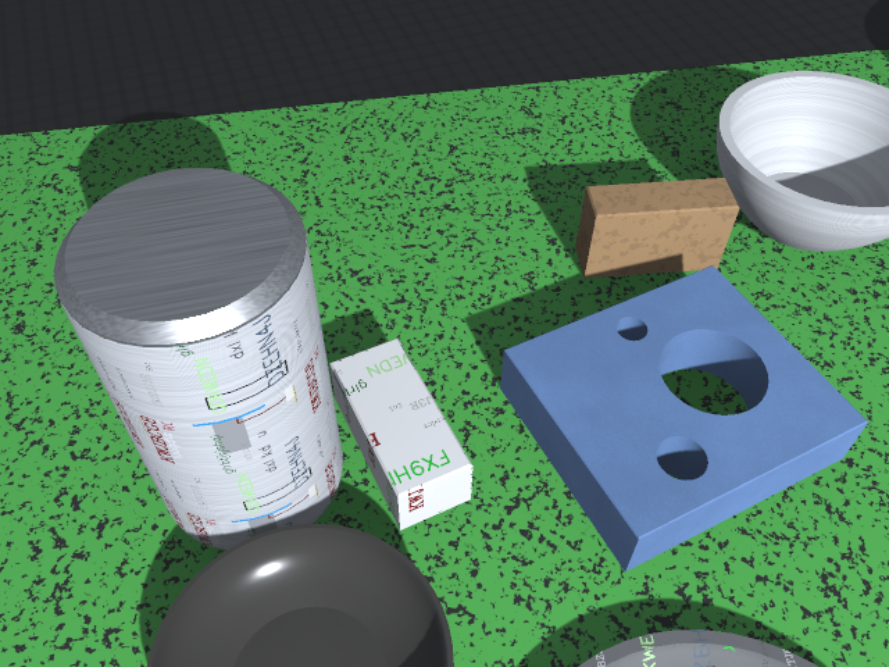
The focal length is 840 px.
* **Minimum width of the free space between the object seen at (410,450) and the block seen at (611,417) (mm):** 34
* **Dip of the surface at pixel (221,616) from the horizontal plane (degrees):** 33
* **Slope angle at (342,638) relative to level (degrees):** 0
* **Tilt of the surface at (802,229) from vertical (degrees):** 24
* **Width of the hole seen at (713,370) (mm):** 41
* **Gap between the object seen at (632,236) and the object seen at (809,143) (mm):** 5
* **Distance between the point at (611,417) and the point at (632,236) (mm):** 97
